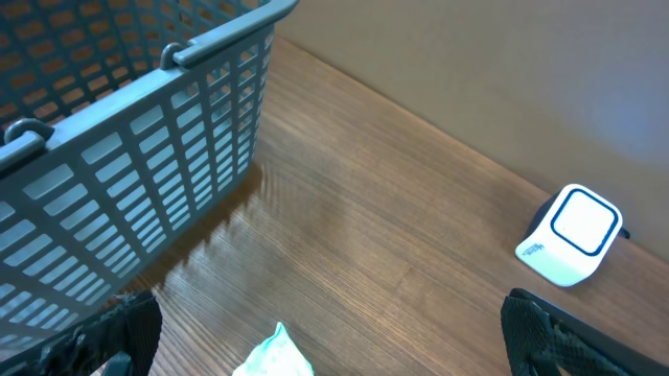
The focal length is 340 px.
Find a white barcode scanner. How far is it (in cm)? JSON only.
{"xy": [577, 222], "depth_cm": 47.5}
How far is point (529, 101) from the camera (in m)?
0.522
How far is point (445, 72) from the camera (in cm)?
56.8
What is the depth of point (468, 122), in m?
0.606
